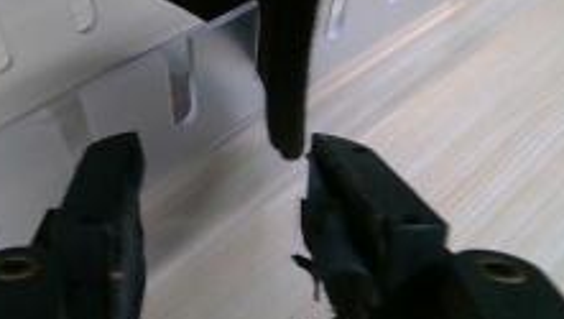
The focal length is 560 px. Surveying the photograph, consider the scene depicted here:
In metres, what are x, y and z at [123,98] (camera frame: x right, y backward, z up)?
(-0.048, -0.163, 0.019)

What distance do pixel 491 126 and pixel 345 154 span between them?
174 mm

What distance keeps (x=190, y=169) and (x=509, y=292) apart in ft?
0.533

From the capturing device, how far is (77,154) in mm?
163

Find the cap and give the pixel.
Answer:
(284, 88)

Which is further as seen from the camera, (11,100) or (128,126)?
(11,100)

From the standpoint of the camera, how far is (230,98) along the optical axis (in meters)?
0.211

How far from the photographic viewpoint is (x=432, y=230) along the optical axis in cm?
8.1

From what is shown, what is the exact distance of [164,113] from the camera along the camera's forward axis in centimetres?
18.5

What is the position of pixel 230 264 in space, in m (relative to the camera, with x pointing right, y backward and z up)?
(-0.019, -0.201, -0.038)

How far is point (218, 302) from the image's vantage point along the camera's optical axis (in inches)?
7.52

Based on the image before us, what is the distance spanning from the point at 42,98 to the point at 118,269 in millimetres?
172

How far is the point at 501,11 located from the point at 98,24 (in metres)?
0.209

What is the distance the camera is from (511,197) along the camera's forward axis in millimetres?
238

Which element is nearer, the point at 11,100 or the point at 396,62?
the point at 11,100

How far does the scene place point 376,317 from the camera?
8.3 cm

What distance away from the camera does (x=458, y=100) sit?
0.266 meters
